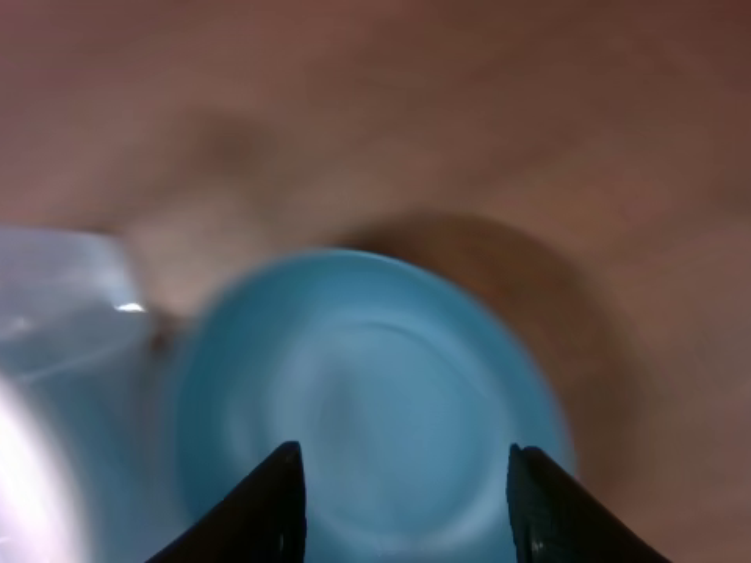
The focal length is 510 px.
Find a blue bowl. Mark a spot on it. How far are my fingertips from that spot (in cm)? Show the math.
Where the fingertips would meet: at (418, 466), depth ≈ 9.5 cm
Blue bowl: at (349, 358), depth ≈ 27.6 cm
Ahead = object depth − fingertip depth = 27.6 − 9.5 = 18.1 cm
Right of the fingertips ≈ -3.8 cm
Down from the fingertips ≈ 0.8 cm
Distance = √(ahead² + right² + down²) = √(18.1² + (-3.8)² + 0.8²) = 18.5 cm
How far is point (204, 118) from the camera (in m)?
0.282
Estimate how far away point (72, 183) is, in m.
0.311
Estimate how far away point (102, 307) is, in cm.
31.1
